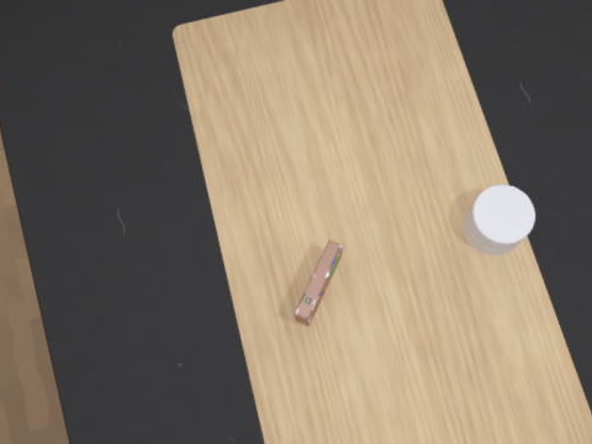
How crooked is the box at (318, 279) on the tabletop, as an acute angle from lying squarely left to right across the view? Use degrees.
around 65 deg
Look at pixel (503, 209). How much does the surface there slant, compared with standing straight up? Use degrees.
around 90 deg
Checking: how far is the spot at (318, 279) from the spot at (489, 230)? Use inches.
around 4.7 inches
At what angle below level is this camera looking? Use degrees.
around 73 deg
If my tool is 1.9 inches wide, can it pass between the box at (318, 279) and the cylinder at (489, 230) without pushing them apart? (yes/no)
yes
